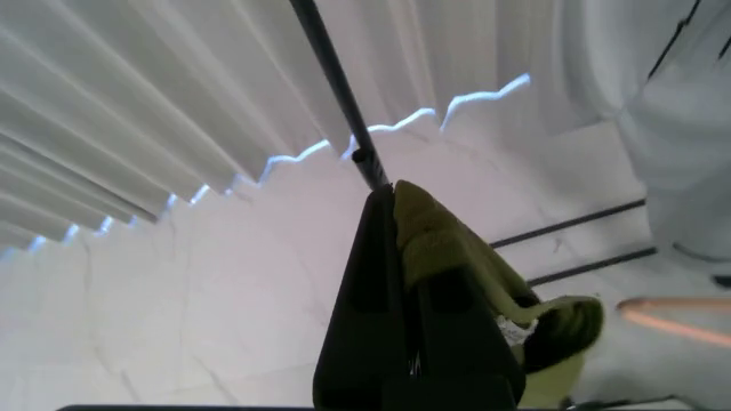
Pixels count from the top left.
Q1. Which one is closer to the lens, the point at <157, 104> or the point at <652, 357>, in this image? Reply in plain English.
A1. Out of the point at <157, 104> and the point at <652, 357>, closest to the camera is the point at <652, 357>.

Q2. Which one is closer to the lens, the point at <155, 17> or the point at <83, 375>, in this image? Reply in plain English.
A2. Out of the point at <155, 17> and the point at <83, 375>, closest to the camera is the point at <155, 17>.

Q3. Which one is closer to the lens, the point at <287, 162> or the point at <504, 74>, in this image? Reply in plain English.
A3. Out of the point at <287, 162> and the point at <504, 74>, closest to the camera is the point at <504, 74>.

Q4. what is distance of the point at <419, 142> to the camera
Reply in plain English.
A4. The distance from the camera to the point at <419, 142> is 4.7 ft.

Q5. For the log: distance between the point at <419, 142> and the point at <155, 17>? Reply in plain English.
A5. Between the point at <419, 142> and the point at <155, 17>, the distance is 3.1 ft.

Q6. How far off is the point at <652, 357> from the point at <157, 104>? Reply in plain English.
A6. The segment joining the point at <157, 104> and the point at <652, 357> has a length of 5.3 ft.

